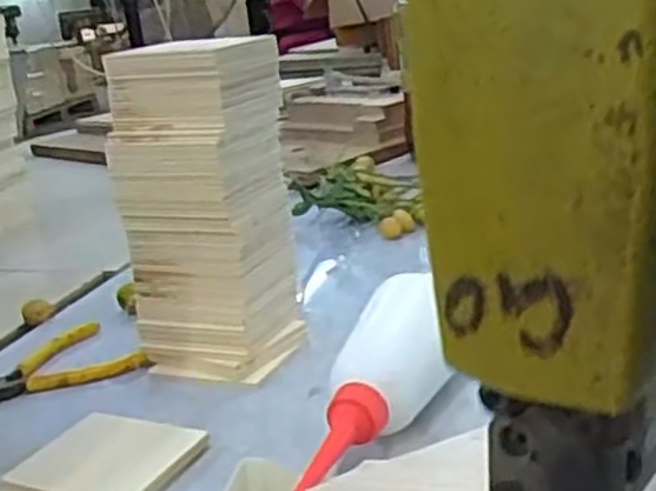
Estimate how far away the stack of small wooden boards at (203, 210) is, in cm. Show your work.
Edges: (185, 41), (218, 380)
Real size: about 22.5 cm
Size in the image = sqrt((218 - 185)^2 + (380 - 41)^2) = 341 px
Focal length: about 880 px
Depth = focal length * real size / size in the image = 880 * 22.5 / 341 = 58.1 cm
